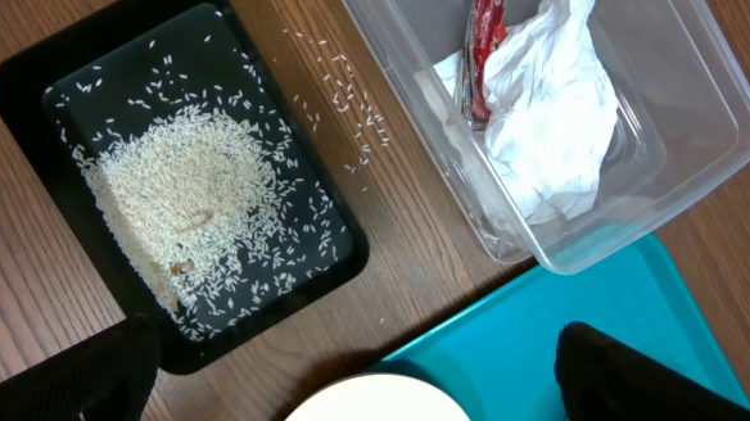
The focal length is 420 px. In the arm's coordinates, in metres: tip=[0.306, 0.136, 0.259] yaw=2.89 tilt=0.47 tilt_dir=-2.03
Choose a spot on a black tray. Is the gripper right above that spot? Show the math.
Black tray: at (108, 37)
Going straight down, the gripper lands at: (325, 232)
Gap right in the picture ≈ -0.174 m
Gap up in the picture ≈ 0.155 m
Picture right, in the arm's axes = (cos(yaw), sin(yaw)) = (cos(2.89), sin(2.89)) = (-0.969, 0.249)
Picture up, in the arm's axes = (-sin(yaw), cos(yaw)) = (-0.249, -0.969)
Move = gap right × picture right + gap up × picture up = -0.174 × (-0.969, 0.249) + 0.155 × (-0.249, -0.969) = (0.130, -0.194) m
Target = tip + move = (0.306, 0.136) + (0.130, -0.194) = (0.436, -0.058) m
Distance to move = √(0.130² + (-0.194)²) = 0.234 m
Lined up (within 0.02 m)? 0.234 ≥ 0.02, so no
